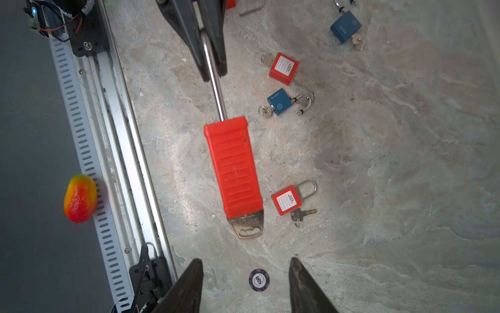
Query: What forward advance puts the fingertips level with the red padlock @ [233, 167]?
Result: 1.3 centimeters
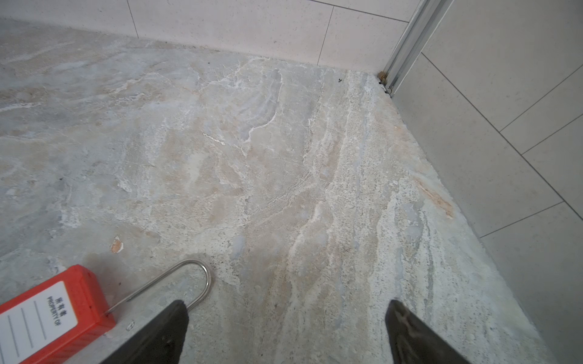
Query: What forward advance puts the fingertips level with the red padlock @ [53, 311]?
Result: 1.5 centimeters
